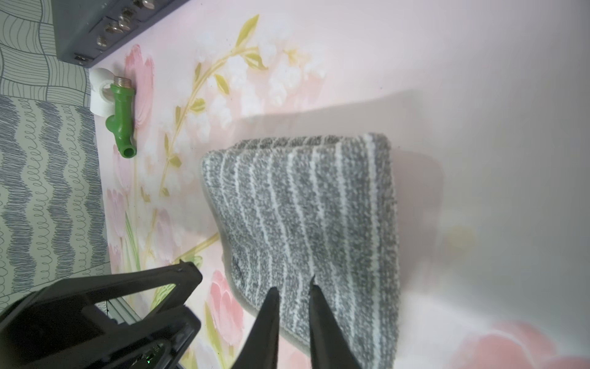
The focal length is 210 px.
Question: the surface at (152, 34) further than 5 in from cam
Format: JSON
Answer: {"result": true}

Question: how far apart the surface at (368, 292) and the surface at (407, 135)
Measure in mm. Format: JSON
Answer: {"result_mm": 77}

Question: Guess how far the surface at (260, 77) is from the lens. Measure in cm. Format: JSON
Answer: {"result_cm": 16.8}

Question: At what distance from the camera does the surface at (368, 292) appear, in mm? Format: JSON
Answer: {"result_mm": 98}

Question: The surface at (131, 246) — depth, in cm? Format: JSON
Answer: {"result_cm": 36.5}

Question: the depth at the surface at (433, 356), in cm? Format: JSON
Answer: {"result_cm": 11.0}

